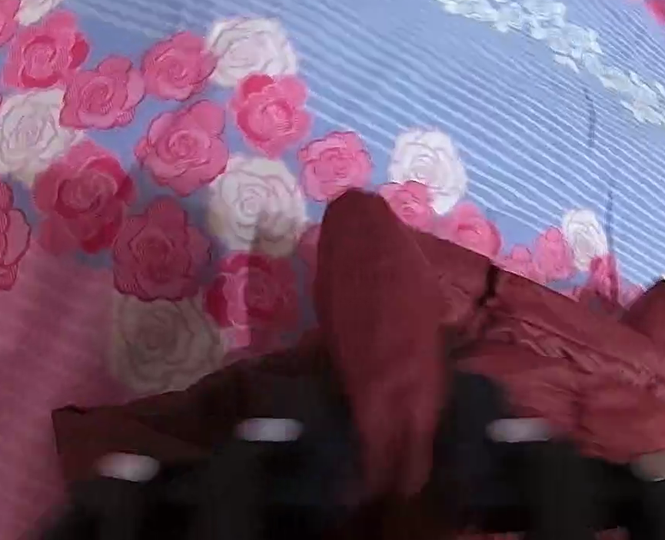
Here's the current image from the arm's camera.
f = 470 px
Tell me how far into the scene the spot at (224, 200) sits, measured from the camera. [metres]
I'd estimate 0.156 m.
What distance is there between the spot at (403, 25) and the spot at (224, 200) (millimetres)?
Looks like 136 mm.
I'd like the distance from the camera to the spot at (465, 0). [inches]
9.4 in, roughly.
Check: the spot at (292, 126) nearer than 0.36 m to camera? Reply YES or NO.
YES
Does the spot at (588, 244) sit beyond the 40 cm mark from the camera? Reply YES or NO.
NO
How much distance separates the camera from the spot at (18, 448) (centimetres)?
I'd say 10.6 cm.
